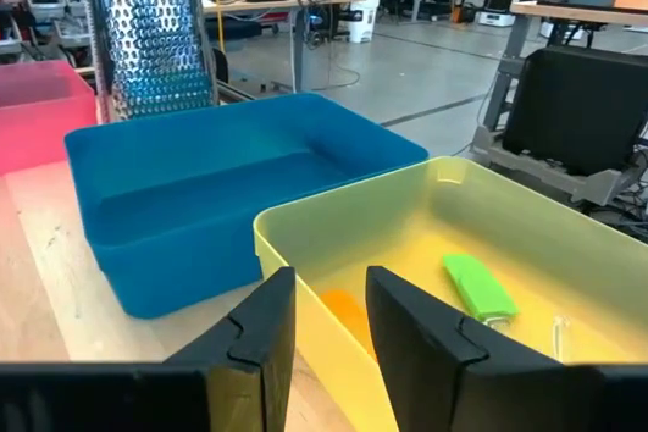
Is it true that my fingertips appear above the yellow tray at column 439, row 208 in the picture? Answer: no
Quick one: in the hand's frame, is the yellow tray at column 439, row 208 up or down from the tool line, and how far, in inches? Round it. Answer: down: 2 in
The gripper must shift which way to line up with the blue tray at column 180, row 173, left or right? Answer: left
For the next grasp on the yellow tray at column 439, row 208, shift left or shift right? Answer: right
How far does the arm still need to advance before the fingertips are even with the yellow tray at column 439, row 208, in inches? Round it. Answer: 8 in
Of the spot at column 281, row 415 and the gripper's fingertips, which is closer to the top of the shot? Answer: the gripper's fingertips
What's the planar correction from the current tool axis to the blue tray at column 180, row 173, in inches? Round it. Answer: left: 5 in, down: 2 in
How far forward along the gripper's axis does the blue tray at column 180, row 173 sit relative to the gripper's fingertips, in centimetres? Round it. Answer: 29 cm
